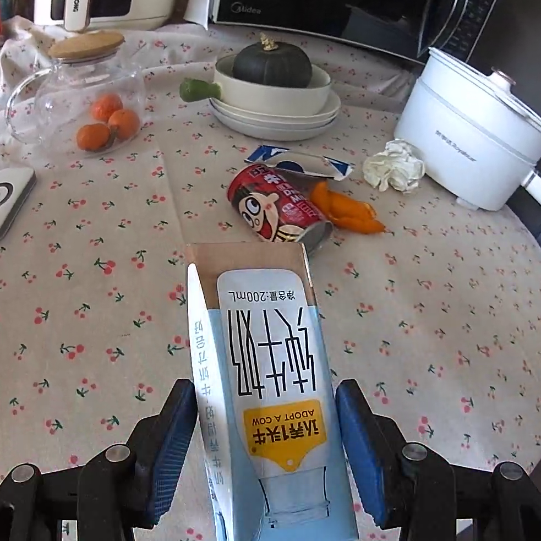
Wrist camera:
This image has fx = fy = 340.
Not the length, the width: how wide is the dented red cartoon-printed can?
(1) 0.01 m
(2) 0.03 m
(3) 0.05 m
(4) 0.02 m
3
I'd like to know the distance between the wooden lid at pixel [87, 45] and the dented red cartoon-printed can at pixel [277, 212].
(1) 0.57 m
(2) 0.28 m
2
